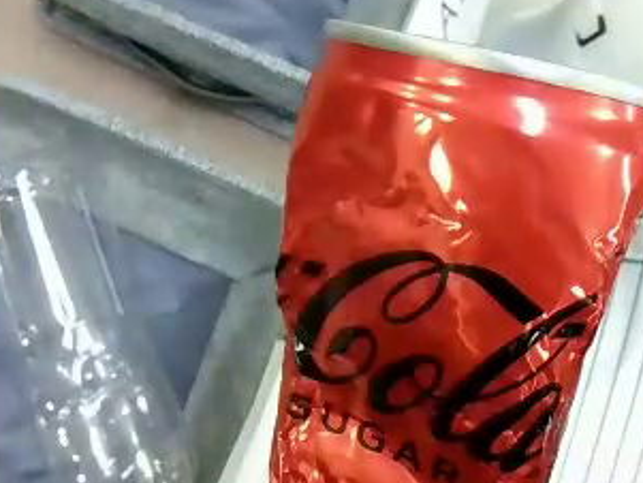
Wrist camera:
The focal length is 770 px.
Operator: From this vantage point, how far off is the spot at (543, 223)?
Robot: 9.3 centimeters
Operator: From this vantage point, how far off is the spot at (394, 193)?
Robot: 9.4 centimeters
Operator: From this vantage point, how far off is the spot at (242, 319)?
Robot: 46.8 centimeters
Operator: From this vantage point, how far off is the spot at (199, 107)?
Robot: 47.9 centimeters
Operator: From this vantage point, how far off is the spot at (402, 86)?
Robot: 9.1 centimeters
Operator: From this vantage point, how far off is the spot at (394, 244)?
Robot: 9.5 centimeters
